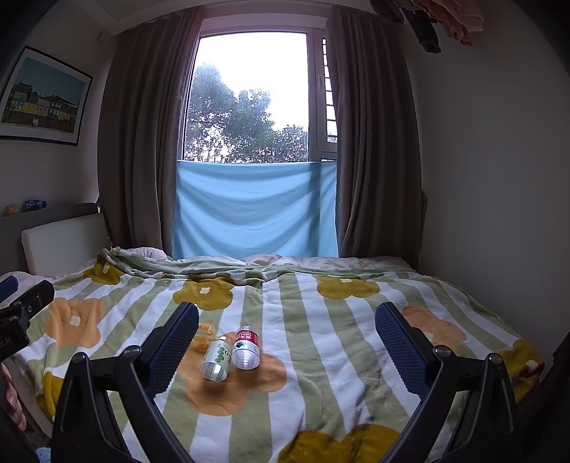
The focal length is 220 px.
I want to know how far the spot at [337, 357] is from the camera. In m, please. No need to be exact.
approx. 0.47 metres
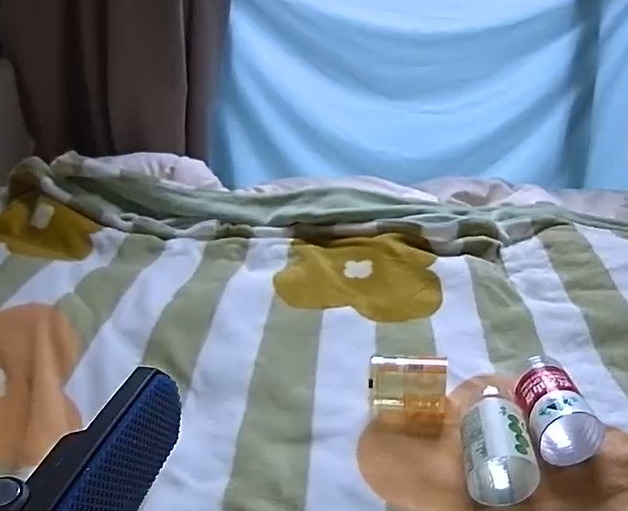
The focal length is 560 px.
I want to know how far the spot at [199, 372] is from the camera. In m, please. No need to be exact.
approx. 0.67 metres
